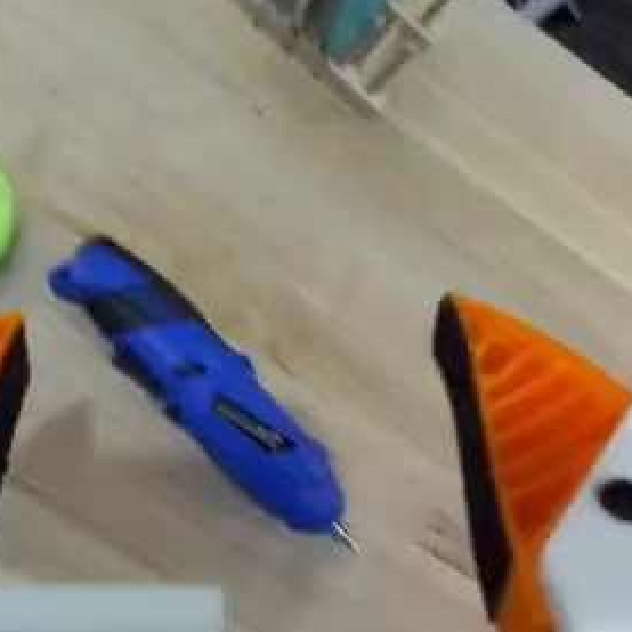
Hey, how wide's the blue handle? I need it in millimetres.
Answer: 49 mm
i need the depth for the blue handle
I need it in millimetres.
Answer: 447 mm
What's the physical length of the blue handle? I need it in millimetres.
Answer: 201 mm
